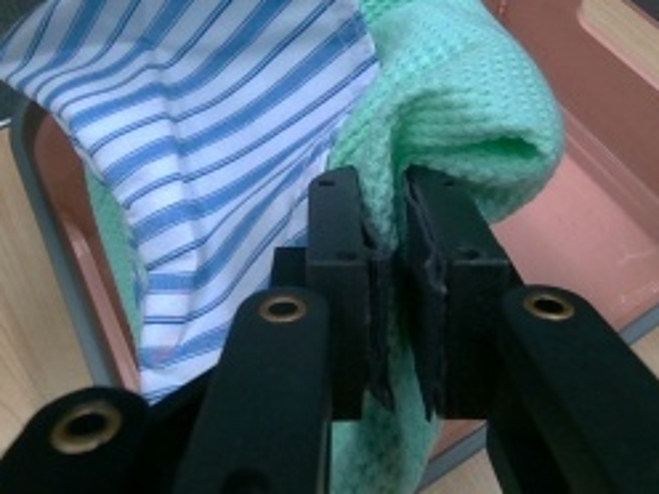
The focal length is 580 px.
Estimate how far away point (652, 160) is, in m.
0.280
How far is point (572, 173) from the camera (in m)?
0.297
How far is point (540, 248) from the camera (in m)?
0.273
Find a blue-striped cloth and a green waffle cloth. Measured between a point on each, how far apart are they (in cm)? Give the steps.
Blue-striped cloth: at (192, 57), depth ≈ 12.8 cm
Green waffle cloth: at (453, 115), depth ≈ 9.3 cm
Difference in the image plane ≈ 5.3 cm
Depth difference = 12.8 - 9.3 = 3.5 cm
Distance = sqrt(difference in the image plane^2 + depth difference^2) = sqrt(5.3^2 + 3.5^2) = 6.4 cm
